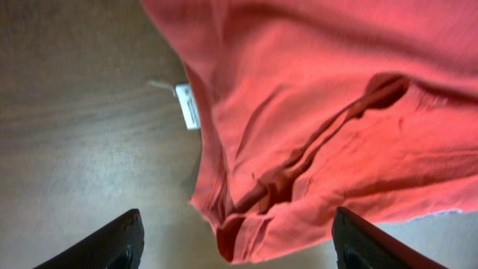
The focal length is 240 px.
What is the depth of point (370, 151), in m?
0.166
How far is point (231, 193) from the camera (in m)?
0.181
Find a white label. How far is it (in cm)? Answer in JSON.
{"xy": [183, 88], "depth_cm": 15.5}
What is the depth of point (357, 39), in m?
0.123
